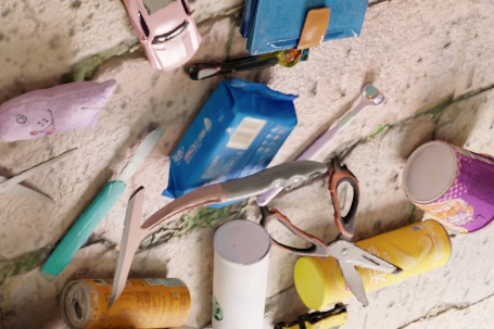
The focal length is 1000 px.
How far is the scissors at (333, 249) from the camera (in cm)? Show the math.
Edges: (329, 165), (400, 272)
Actual size across the line of sight ≈ 15.6 cm
Size in pixels = √((400 - 329)² + (272 - 165)²) = 128 px
Depth = focal length · actual size / size in pixels = 1000 · 15.6 / 128 = 121.9 cm
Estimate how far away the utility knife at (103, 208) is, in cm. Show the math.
Edges: (161, 128), (44, 276)
Actual size across the line of sight ≈ 19.3 cm
Size in pixels = √((161 - 44)² + (276 - 128)²) = 189 px
Depth = focal length · actual size / size in pixels = 1000 · 19.3 / 189 = 102.1 cm
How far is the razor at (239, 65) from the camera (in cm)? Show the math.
Edges: (187, 73), (308, 55)
Actual size across the line of sight ≈ 12.0 cm
Size in pixels = √((308 - 187)² + (73 - 55)²) = 122 px
Depth = focal length · actual size / size in pixels = 1000 · 12.0 / 122 = 98.4 cm
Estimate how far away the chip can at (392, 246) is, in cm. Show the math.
Edges: (295, 288), (451, 242)
Actual size across the line of sight ≈ 21.5 cm
Size in pixels = √((451 - 295)² + (288 - 242)²) = 163 px
Depth = focal length · actual size / size in pixels = 1000 · 21.5 / 163 = 131.9 cm
